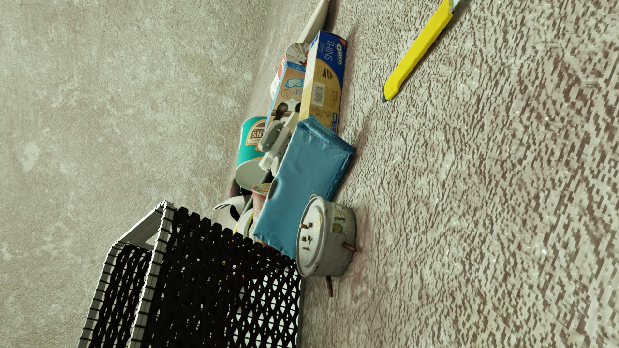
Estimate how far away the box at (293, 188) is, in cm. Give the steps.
Edges: (330, 129), (271, 247)
Physical span: about 19.7 cm
Apparent span = sqrt((330 - 271)^2 + (247 - 129)^2) = 132 px
Focal length: about 440 px
Distance = focal length * physical span / apparent span = 440 * 19.7 / 132 = 65.7 cm
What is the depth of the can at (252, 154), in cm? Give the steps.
Edges: (251, 117), (249, 191)
Physical span: about 16.5 cm
Apparent span = sqrt((251 - 249)^2 + (191 - 117)^2) = 74 px
Distance = focal length * physical span / apparent span = 440 * 16.5 / 74 = 98.1 cm
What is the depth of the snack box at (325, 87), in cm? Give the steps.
Edges: (331, 33), (318, 121)
Physical span: about 15.2 cm
Apparent span = sqrt((331 - 318)^2 + (121 - 33)^2) = 89 px
Distance = focal length * physical span / apparent span = 440 * 15.2 / 89 = 75.1 cm
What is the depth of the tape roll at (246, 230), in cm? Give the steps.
Edges: (251, 208), (261, 248)
Physical span: about 7.7 cm
Apparent span = sqrt((261 - 251)^2 + (248 - 208)^2) = 41 px
Distance = focal length * physical span / apparent span = 440 * 7.7 / 41 = 82.6 cm
